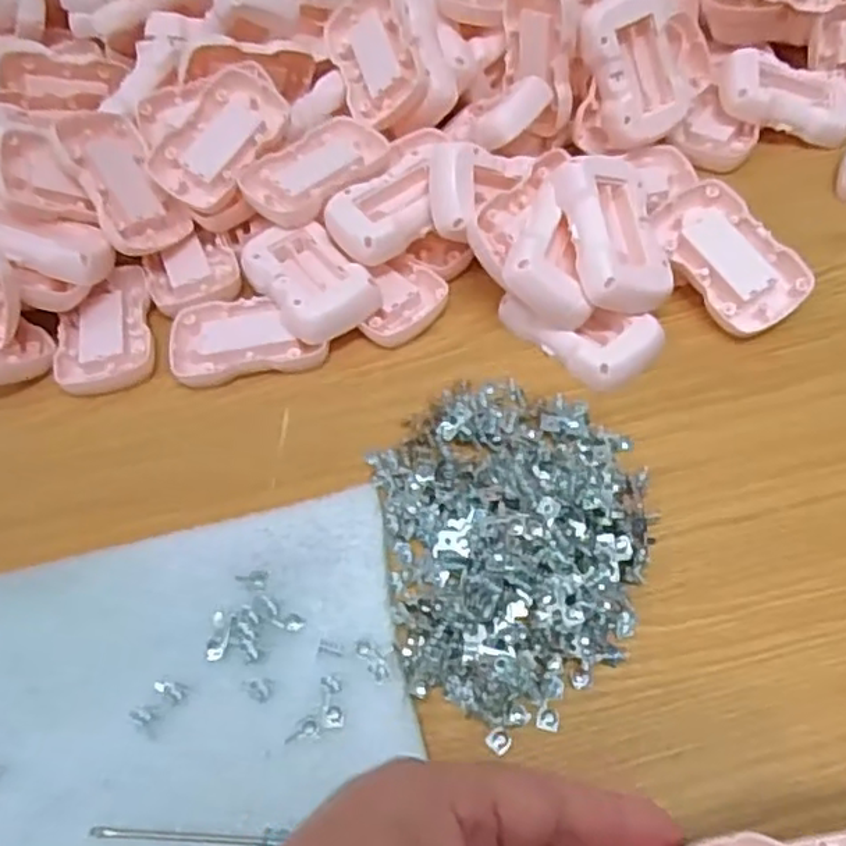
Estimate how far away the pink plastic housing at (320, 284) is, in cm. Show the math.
Opposite edges: (267, 228), (352, 329)
True span ≈ 7.6 cm
Span in pixels = sqrt((352 - 267)^2 + (329 - 228)^2) = 132 px
Focal length ≈ 790 px
Distance = focal length * true span / span in pixels = 790 * 7.6 / 132 = 45.5 cm
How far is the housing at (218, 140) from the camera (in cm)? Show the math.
Opposite edges: (269, 80), (172, 196)
True span ≈ 9.4 cm
Span in pixels = sqrt((269 - 172)^2 + (196 - 80)^2) = 151 px
Distance = focal length * true span / span in pixels = 790 * 9.4 / 151 = 49.2 cm
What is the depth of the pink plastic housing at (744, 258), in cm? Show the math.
Opposite edges: (677, 193), (785, 319)
True span ≈ 9.2 cm
Span in pixels = sqrt((785 - 677)^2 + (319 - 193)^2) = 166 px
Distance = focal length * true span / span in pixels = 790 * 9.2 / 166 = 43.8 cm
